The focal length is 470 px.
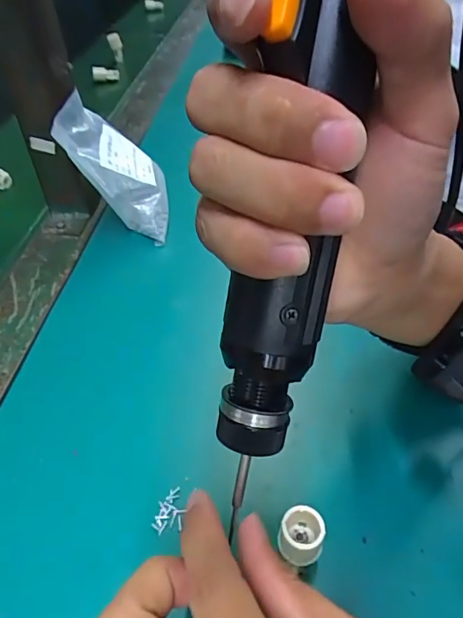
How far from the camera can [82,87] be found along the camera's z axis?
2.498 ft

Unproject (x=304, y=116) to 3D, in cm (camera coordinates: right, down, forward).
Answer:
(1.9, -4.9, 12.1)

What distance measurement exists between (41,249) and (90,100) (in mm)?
484

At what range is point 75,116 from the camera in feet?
1.304

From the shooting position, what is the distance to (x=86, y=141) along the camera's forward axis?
0.408 m

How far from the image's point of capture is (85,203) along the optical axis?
445 mm

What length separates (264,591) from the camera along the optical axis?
16.1 cm

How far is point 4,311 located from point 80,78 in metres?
0.536

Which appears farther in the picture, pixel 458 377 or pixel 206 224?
pixel 458 377

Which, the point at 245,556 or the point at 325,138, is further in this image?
the point at 245,556

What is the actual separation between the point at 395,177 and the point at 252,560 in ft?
0.456

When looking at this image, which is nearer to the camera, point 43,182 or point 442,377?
point 442,377

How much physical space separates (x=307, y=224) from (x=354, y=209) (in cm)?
1.3

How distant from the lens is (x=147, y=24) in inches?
44.45

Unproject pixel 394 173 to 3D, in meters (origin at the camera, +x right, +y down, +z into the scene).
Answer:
(0.050, -0.042, 0.146)

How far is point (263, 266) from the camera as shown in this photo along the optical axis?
0.136 m

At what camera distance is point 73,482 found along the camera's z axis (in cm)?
27.2

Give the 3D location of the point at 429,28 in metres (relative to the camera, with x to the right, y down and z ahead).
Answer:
(0.050, -0.071, 0.119)

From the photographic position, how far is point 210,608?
142 millimetres

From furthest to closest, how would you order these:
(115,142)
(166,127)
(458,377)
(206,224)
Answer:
(166,127), (115,142), (458,377), (206,224)

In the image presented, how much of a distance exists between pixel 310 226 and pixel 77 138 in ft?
1.078

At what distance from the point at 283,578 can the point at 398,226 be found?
12.7 cm

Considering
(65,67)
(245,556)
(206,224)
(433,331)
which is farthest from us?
(65,67)
